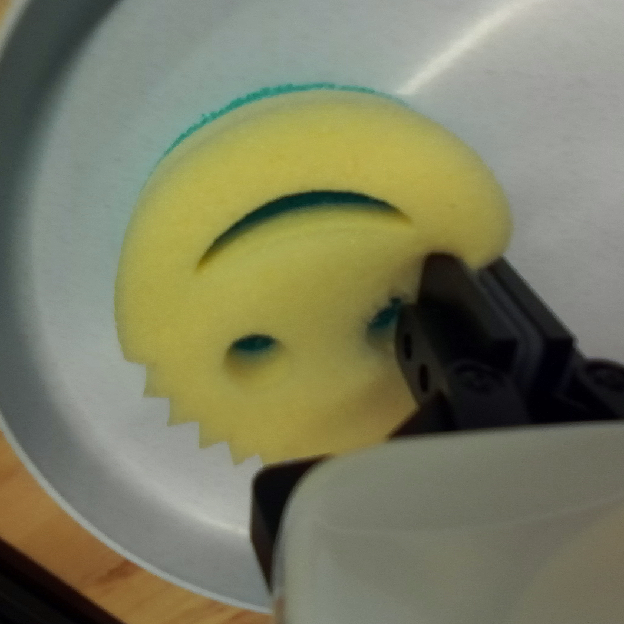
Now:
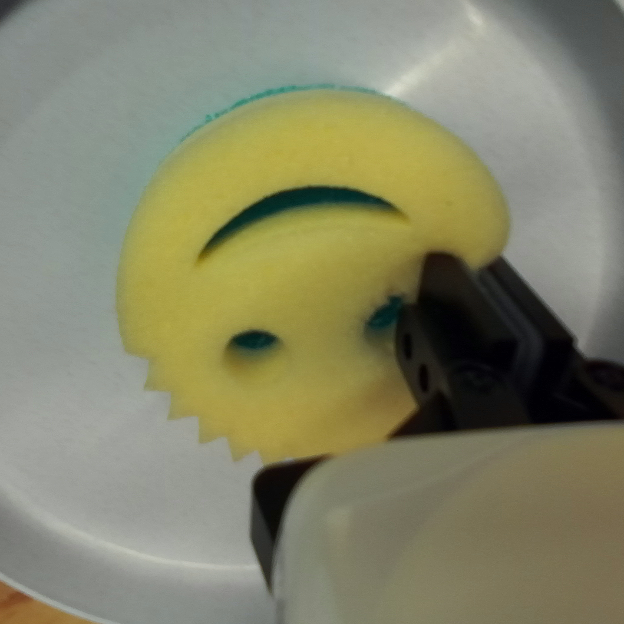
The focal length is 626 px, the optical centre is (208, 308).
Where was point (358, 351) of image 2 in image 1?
moved
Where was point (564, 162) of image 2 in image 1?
out of view
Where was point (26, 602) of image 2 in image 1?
[125, 578]
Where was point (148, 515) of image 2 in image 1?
hidden
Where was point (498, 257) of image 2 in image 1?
on the gripper
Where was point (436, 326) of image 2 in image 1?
on the gripper
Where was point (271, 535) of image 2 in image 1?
on the gripper
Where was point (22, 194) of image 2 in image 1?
[167, 146]
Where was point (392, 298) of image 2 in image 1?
moved
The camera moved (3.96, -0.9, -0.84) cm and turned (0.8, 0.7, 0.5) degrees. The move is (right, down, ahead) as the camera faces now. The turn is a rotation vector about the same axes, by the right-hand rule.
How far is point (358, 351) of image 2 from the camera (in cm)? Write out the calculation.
Match in image 1: it moved, so can't triangulate
Depth by eye: about 16.1 cm
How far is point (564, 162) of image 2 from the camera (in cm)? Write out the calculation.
Match in image 1: out of view, so can't triangulate
Depth by eye: about 18.0 cm
